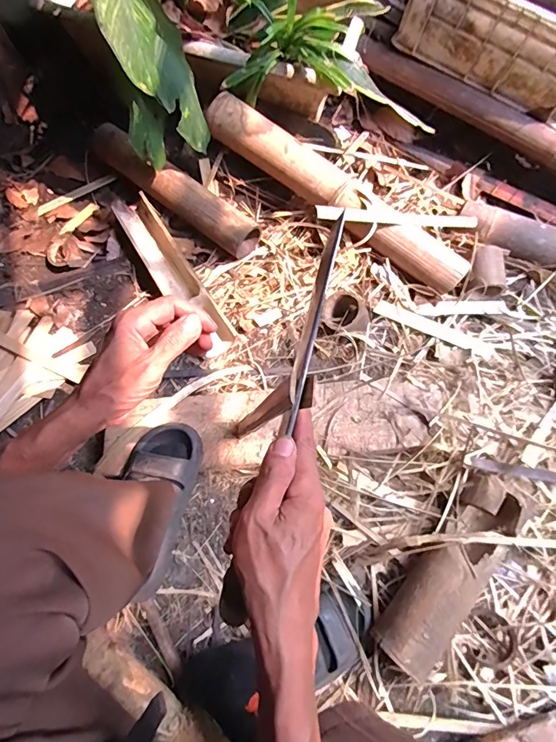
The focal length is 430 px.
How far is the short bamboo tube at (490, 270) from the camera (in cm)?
81.8
